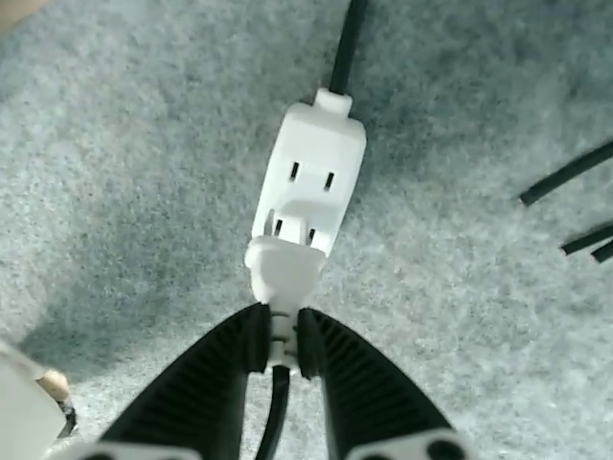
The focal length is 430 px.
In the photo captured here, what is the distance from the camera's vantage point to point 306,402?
0.210 m

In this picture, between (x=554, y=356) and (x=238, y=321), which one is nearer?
(x=238, y=321)

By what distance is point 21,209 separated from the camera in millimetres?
172

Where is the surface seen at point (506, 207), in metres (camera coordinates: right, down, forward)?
(0.068, -0.008, 0.158)

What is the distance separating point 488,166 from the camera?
0.496 ft

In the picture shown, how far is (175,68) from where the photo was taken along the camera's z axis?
0.472 feet

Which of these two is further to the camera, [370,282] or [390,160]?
[370,282]

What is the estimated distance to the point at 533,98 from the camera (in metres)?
0.140

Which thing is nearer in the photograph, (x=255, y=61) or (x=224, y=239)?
(x=255, y=61)

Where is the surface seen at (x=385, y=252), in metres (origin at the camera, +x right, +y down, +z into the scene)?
(0.026, 0.009, 0.170)

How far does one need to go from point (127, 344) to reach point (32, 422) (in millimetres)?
47

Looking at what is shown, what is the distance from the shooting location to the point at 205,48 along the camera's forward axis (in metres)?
0.140

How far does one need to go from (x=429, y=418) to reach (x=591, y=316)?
0.128 m

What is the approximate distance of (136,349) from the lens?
0.658 feet

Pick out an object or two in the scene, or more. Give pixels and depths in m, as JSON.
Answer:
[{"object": "white two-prong plug", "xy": [284, 269], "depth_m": 0.130}, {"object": "white outlet socket", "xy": [311, 168], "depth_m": 0.136}]

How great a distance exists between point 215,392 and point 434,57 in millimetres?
115

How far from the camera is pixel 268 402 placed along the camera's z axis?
0.212 meters
